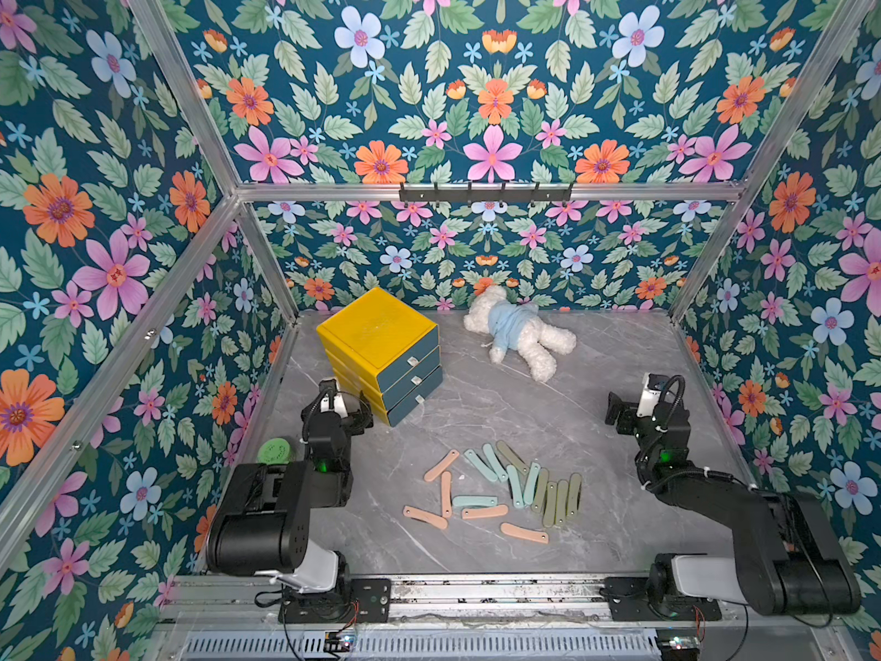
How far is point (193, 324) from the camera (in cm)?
84.3
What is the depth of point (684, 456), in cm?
71.3
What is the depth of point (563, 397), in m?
1.038
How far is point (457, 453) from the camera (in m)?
0.935
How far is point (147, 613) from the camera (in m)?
0.719
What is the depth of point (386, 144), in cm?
87.4
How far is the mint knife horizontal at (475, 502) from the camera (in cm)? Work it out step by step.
Endpoints: (452, 502), (498, 502)
Physical span ≈ 9.8 cm
Span in the image = 498 − 452 = 46 px
Focal length ≈ 400 px
Depth = focal length × physical span / span in the image = 400 × 9.8 / 46 = 85.2 cm
